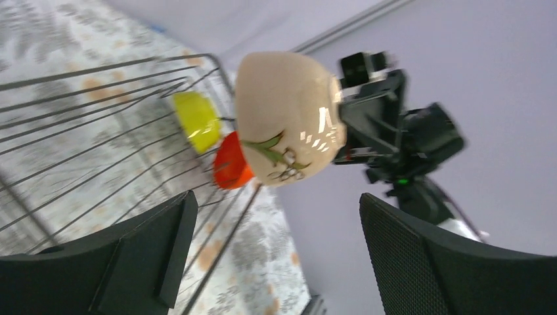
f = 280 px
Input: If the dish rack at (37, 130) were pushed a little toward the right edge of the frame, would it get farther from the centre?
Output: no
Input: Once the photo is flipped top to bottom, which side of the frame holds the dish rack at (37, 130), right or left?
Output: left
